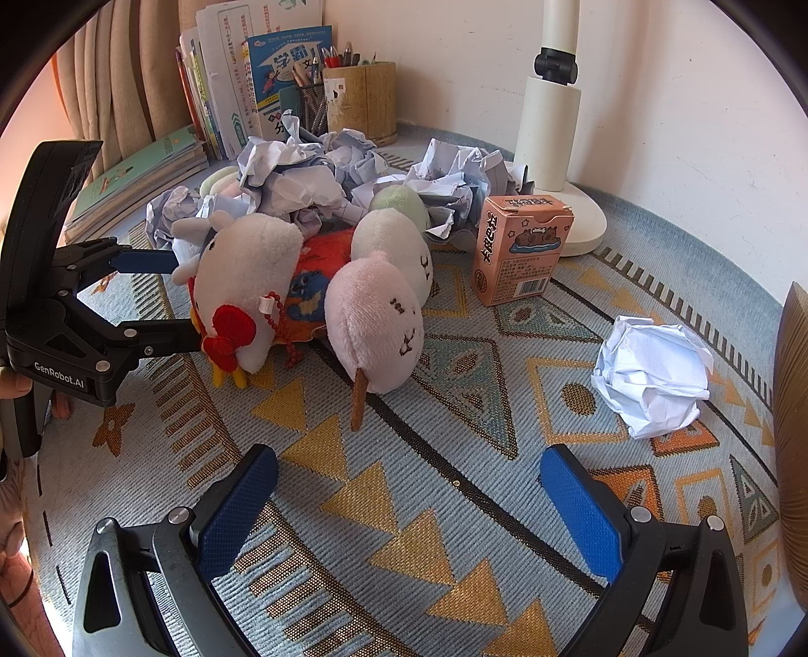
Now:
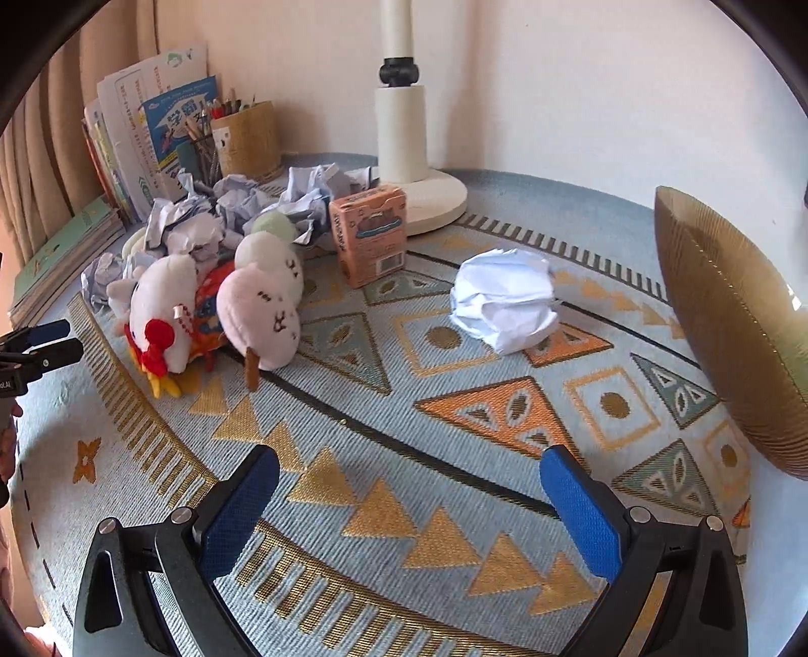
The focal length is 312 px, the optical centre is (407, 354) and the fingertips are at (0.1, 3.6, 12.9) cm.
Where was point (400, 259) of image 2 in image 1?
[542, 284]
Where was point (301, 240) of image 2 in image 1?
[438, 233]
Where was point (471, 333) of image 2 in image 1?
[609, 403]
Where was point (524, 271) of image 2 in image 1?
[689, 358]
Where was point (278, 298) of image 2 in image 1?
[411, 310]
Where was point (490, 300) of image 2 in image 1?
[652, 383]
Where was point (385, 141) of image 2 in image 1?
[527, 137]
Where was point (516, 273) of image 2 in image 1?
[681, 358]
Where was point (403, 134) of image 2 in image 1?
[550, 136]
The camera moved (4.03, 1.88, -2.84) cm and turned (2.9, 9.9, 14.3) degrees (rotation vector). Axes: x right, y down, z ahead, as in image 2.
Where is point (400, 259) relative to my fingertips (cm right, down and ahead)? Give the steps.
Match in image 1: (542, 284)
Lens distortion: too large to triangulate
Depth ≈ 19.9 cm
Right of the camera ≈ -0.5 cm
Down from the camera ≈ -6.3 cm
Offset = (right, down, depth) - fingertips = (-0.5, -6.3, 19.9) - (0.1, 3.6, 12.9) = (-0.6, -9.9, 7.0) cm
Would closing now pinch that exact spot? no
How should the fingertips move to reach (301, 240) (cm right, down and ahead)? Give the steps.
Match in image 1: (438, 233)
Lens distortion: too large to triangulate
Depth ≈ 17.1 cm
Right of the camera ≈ -6.4 cm
Down from the camera ≈ -6.9 cm
Offset = (right, down, depth) - fingertips = (-6.4, -6.9, 17.1) - (0.1, 3.6, 12.9) = (-6.5, -10.5, 4.2) cm
Would closing now pinch that exact spot? no
